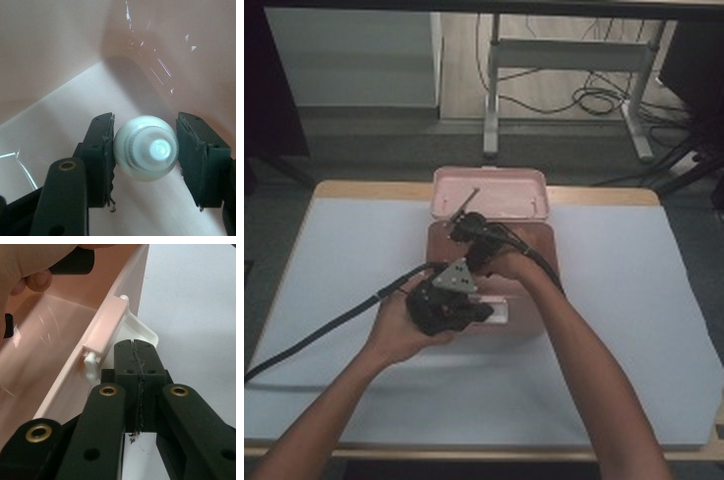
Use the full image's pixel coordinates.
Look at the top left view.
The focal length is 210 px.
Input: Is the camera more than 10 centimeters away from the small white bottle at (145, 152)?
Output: Nope.
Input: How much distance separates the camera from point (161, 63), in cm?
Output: Maybe 14.9 centimeters.
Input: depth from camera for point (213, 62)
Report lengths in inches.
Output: 6.0 inches or so.
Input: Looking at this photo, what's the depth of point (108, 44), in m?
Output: Close to 0.140 meters.
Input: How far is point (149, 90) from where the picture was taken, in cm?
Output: About 14.7 centimeters from the camera.
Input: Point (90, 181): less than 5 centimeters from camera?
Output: Nope.
